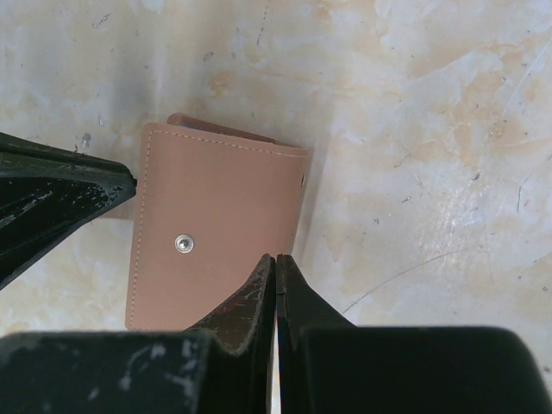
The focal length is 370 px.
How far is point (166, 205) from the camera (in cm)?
16.3
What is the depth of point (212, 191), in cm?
16.5
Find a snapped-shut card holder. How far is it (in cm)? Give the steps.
Pixel: (220, 177)
Edge pixels: (135, 219), (293, 237)
Apparent span = √((293 - 135)² + (237 - 219)²) = 159 px
Actual span ≈ 7.4 cm
Distance = focal length × actual span / apparent span = 370 × 7.4 / 159 = 17.2 cm
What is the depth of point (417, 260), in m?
0.186
